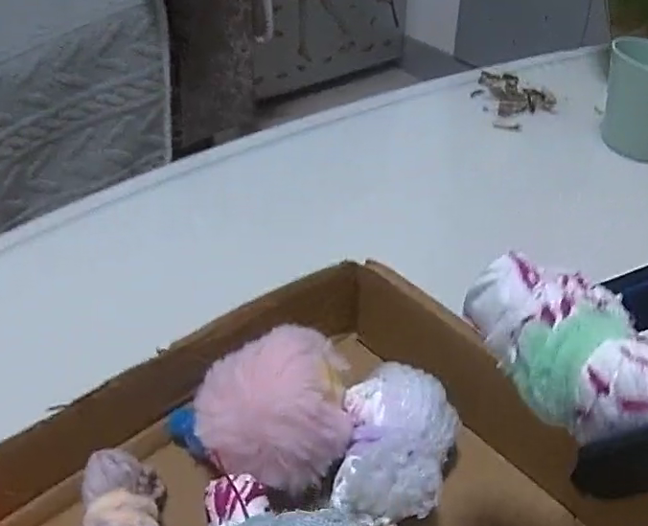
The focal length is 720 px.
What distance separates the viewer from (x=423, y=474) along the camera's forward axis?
0.837ft

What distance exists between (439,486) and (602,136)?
35.8 centimetres

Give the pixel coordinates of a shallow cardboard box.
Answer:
(628, 492)

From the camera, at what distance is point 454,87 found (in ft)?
1.861

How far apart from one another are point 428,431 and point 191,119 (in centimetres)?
80.3

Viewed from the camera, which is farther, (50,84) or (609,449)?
(50,84)

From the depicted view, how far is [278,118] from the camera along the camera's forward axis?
3.720ft

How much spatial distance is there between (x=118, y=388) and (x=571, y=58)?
0.517 m

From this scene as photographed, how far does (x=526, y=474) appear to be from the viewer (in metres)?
0.283

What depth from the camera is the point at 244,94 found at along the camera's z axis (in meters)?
1.026

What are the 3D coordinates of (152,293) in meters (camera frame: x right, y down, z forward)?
(-0.087, 0.013, 0.378)

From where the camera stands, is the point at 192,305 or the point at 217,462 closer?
the point at 217,462

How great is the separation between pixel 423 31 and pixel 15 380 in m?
1.114

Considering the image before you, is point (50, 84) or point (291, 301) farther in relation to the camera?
point (50, 84)

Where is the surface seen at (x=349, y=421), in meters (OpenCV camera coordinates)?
(0.009, 0.057, 0.266)

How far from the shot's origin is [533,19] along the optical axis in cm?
115.4

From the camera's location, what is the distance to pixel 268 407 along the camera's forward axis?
10.06 inches

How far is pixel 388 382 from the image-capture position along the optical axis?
275mm
